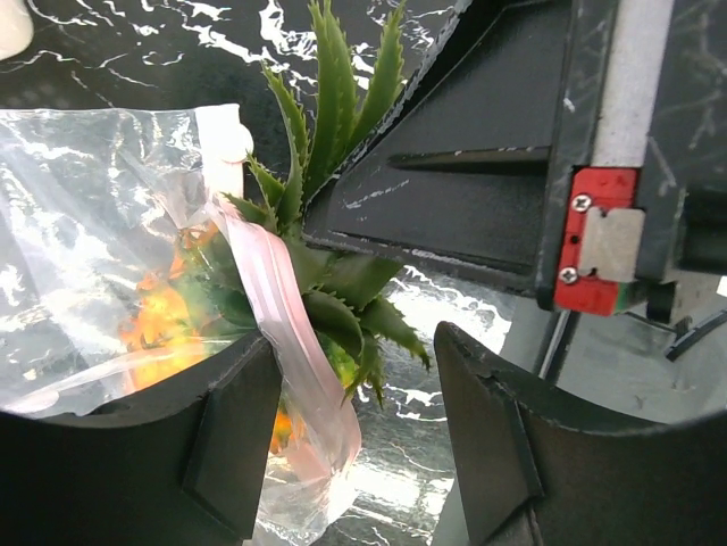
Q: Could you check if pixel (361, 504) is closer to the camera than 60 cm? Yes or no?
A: Yes.
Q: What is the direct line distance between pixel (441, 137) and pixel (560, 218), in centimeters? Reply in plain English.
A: About 4.5 cm apart.
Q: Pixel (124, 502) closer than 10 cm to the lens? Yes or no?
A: Yes.
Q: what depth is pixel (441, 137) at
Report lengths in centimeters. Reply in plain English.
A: Pixel (441, 137) sits about 10.4 cm away.
